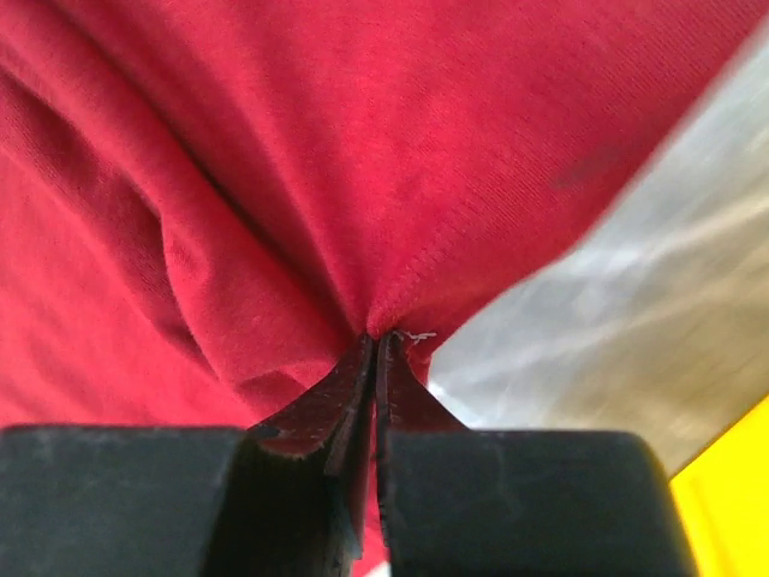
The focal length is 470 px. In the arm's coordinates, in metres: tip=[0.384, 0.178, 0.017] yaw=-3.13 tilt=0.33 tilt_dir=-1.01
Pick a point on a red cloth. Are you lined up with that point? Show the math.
Red cloth: pixel (246, 183)
Where the gripper would land: (380, 336)
Offset right in the image: about -0.037 m
Offset up in the image: about 0.048 m
Image right, in the arm's axes = (cos(yaw), sin(yaw)) = (cos(-3.13), sin(-3.13)) = (-1.000, -0.012)
Image up, in the arm's axes = (-sin(yaw), cos(yaw)) = (0.012, -1.000)
Move = offset right * image right + offset up * image up = -0.037 * (-1.000, -0.012) + 0.048 * (0.012, -1.000) = (0.038, -0.048) m
Goal = tip + move = (0.384, 0.178) + (0.038, -0.048) = (0.422, 0.130) m
Distance to move = sqrt(0.038^2 + (-0.048)^2) = 0.061 m
Lined up (within 0.02 m)? 0.061 >= 0.02, so no
